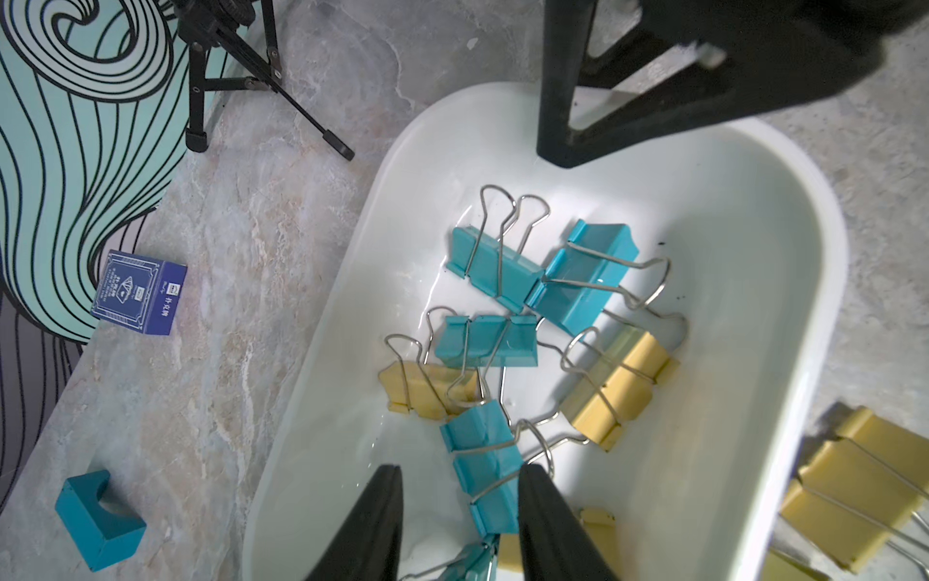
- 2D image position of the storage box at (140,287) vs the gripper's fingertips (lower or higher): Higher.
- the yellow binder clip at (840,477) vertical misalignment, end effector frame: Down: 0.024 m.
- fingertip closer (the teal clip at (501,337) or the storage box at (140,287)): The teal clip.
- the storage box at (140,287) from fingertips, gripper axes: Left: 0.276 m, down: 0.032 m and forward: 0.193 m.
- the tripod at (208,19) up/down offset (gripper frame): Up: 0.144 m.
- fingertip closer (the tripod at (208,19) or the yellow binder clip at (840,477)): The yellow binder clip.
